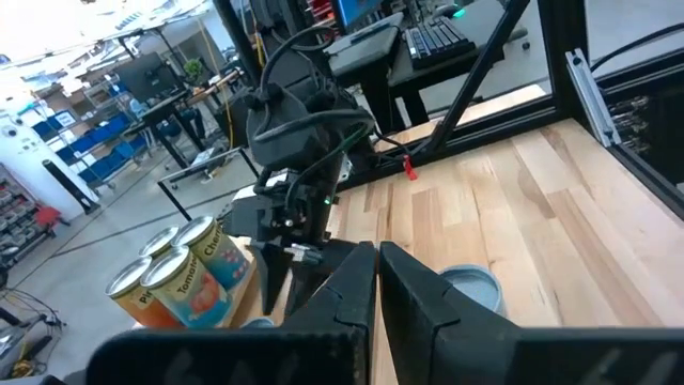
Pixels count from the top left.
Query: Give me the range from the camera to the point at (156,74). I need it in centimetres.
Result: Approximately 391.2 cm.
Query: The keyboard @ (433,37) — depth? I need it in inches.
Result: Approximately 38.7 in.
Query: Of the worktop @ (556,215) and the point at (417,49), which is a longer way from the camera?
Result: The point at (417,49).
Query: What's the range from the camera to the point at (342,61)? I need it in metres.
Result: Approximately 1.012 m.
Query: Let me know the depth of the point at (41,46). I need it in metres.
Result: Approximately 4.477 m.
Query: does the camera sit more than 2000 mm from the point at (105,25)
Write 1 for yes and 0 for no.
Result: 1
